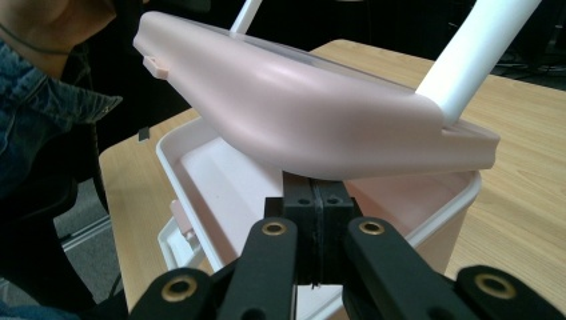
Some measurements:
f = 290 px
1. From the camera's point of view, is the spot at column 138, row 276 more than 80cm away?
Nope
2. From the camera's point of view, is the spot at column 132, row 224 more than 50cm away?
Nope
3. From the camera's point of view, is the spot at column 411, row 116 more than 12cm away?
Nope
